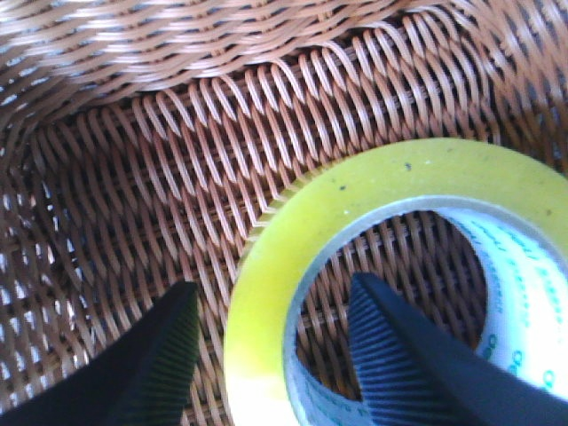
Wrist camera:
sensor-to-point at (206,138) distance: 17.7 centimeters
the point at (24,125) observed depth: 17.0 centimeters
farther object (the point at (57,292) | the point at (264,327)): the point at (57,292)
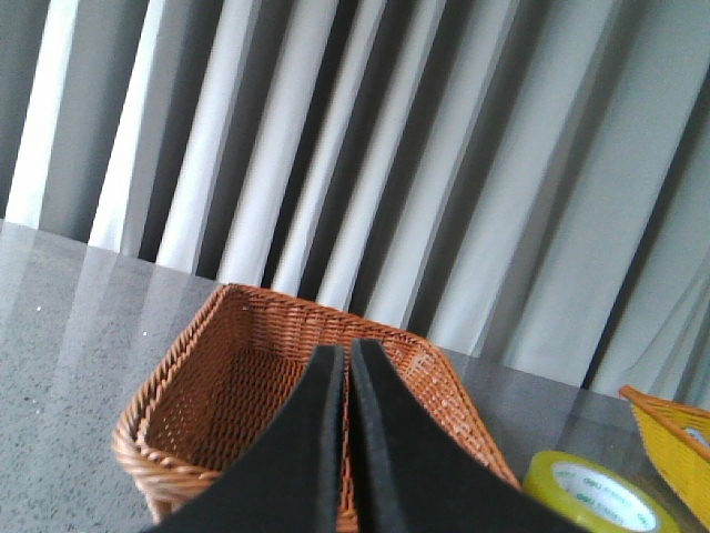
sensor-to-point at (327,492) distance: 6.6 centimeters
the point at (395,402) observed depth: 8.5 centimeters
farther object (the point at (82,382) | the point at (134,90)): the point at (134,90)
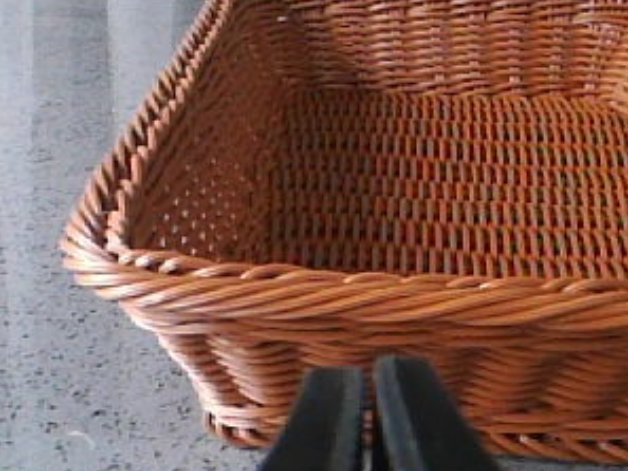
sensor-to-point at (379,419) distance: 10.1 centimeters
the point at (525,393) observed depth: 27.6 centimeters
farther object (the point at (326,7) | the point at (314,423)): the point at (326,7)
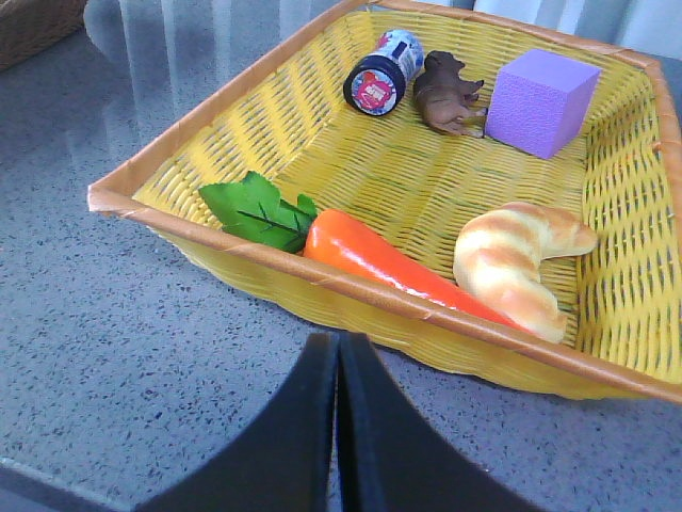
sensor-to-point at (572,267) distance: 34.0 centimeters
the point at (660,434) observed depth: 27.0 centimeters
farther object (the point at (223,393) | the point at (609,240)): the point at (609,240)
